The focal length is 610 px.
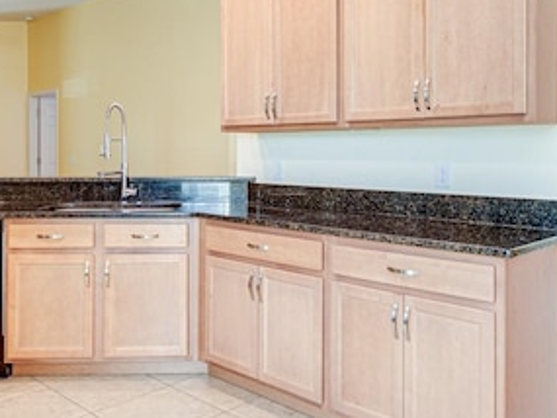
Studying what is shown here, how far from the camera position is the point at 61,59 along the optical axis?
23.2 feet

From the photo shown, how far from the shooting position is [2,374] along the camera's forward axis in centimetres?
324

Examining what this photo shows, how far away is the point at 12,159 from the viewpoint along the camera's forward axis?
7858 millimetres

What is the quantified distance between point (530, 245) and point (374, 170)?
45.1 inches

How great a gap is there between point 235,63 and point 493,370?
6.66 feet

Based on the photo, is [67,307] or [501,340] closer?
[501,340]

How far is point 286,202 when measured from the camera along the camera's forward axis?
3.49 metres

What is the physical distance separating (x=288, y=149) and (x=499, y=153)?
48.9 inches

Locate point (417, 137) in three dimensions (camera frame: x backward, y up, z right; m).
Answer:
(-2.97, 0.35, 0.68)

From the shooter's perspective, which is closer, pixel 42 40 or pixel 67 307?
pixel 67 307

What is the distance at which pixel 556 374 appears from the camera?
245 cm

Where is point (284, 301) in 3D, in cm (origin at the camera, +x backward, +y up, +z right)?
(-274, -41, 3)

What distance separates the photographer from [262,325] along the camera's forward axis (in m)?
2.85

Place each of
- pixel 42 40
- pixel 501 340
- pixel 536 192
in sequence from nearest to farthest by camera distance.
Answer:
pixel 501 340 < pixel 536 192 < pixel 42 40

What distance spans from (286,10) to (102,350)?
6.45 feet

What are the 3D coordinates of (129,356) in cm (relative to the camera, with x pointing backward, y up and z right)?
(-320, -76, -77)

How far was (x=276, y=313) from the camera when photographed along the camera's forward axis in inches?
110

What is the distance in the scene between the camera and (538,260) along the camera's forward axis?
2.25 metres

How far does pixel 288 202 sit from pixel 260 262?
0.72 meters

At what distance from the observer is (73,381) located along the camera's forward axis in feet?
10.5

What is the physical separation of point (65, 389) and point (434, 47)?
7.85 feet

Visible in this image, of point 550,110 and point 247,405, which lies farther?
point 247,405

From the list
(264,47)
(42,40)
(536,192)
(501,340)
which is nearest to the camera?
(501,340)
